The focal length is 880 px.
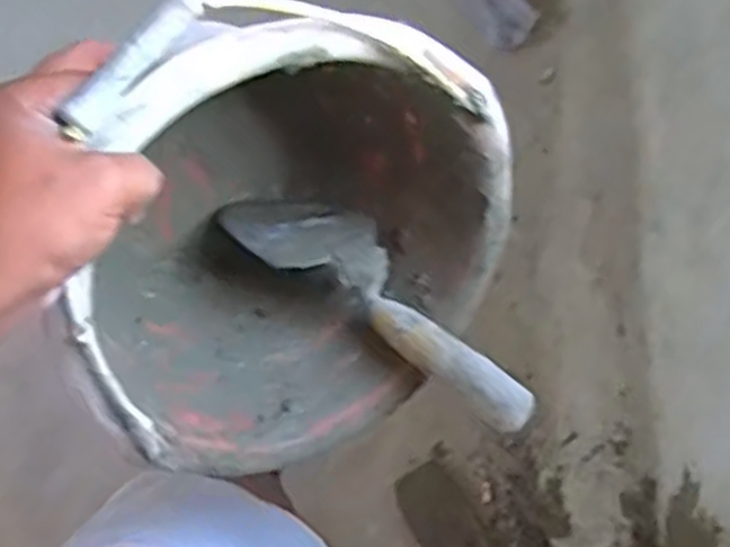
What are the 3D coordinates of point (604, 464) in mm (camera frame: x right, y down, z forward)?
(367, 291, 1331)

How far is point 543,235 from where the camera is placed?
145.6cm

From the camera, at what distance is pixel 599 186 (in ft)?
4.801

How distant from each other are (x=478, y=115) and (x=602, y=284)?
0.936 metres

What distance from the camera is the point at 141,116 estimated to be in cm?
40.2

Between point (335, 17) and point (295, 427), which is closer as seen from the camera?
point (335, 17)

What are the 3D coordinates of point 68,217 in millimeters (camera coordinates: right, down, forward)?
(-122, -23, 369)

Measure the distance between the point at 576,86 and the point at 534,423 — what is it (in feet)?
1.960

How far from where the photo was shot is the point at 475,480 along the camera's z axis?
136.3 centimetres

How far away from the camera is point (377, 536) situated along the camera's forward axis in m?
1.357

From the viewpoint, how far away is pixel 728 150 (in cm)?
100.3

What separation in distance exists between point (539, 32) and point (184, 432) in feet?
4.047

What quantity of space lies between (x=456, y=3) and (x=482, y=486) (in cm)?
85.9

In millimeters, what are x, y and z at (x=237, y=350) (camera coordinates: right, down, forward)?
(-88, 53, 619)

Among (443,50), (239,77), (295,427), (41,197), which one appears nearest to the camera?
(41,197)

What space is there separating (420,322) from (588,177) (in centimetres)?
97.2

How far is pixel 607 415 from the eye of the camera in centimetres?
134.3

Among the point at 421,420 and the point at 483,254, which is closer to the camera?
the point at 483,254

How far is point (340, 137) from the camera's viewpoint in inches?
25.79

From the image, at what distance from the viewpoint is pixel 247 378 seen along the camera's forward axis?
23.81 inches

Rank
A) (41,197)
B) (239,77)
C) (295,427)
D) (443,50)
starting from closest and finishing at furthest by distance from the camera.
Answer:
(41,197)
(239,77)
(443,50)
(295,427)

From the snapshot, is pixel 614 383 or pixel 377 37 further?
pixel 614 383

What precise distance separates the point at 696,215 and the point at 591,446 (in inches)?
16.86
